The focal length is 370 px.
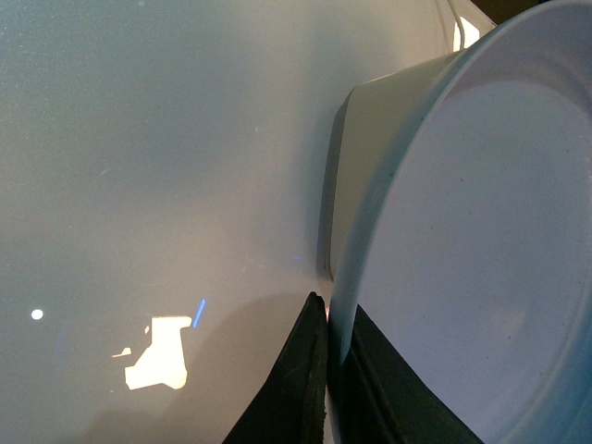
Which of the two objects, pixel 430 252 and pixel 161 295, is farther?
pixel 161 295

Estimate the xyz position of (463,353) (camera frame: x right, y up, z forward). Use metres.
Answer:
(0.068, -0.051, 0.149)

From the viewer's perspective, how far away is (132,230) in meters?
0.308

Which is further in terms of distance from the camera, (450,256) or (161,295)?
(161,295)

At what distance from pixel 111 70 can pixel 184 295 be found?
0.648 ft

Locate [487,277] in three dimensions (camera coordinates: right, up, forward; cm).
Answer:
(7.7, -2.0, 14.9)

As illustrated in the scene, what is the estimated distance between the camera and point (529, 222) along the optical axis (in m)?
0.157

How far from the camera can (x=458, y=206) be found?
0.437 feet

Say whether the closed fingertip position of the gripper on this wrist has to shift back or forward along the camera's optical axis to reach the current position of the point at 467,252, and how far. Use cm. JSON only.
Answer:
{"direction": "forward", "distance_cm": 3.8}

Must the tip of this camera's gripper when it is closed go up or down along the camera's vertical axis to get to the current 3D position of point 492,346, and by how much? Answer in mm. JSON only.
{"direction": "down", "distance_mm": 31}

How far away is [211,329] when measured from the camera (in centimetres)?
35.1

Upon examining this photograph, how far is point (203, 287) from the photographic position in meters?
0.346

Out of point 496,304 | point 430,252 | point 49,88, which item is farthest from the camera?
point 49,88

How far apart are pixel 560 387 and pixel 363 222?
172 mm

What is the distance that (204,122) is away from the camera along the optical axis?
0.342 metres

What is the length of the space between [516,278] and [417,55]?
42.4 centimetres

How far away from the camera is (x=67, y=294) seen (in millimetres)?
280

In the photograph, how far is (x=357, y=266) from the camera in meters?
0.085

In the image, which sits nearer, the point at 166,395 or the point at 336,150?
the point at 166,395

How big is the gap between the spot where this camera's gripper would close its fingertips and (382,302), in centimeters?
2.7

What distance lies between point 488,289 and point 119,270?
27.0 cm

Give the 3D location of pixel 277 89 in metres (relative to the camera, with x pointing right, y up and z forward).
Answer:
(-0.018, 0.144, 0.385)

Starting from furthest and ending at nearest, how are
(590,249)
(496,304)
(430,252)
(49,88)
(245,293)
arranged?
1. (245,293)
2. (49,88)
3. (590,249)
4. (496,304)
5. (430,252)

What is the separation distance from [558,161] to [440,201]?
2.84 inches

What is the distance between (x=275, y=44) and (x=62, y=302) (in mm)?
310

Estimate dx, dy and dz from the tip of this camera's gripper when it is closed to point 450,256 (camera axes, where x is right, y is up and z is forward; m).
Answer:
(0.048, 0.011, 0.033)

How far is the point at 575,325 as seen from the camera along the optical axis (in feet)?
0.612
